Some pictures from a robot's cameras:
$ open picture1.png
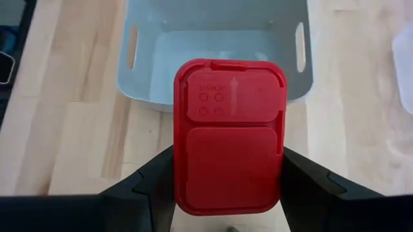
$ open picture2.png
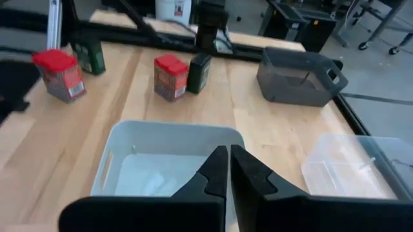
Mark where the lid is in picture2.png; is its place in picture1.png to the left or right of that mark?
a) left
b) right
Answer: b)
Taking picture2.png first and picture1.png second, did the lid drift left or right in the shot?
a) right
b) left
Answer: a)
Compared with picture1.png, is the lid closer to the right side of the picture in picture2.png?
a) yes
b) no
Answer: b)
